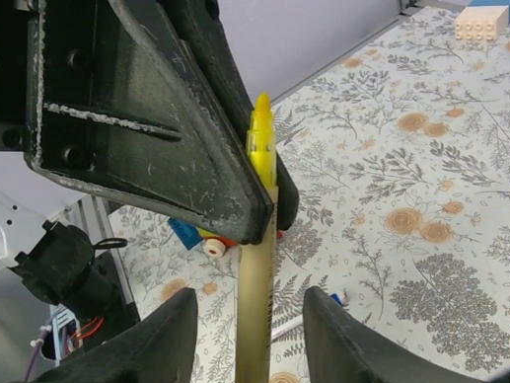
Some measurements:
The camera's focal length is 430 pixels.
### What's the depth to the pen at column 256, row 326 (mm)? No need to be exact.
127 mm.

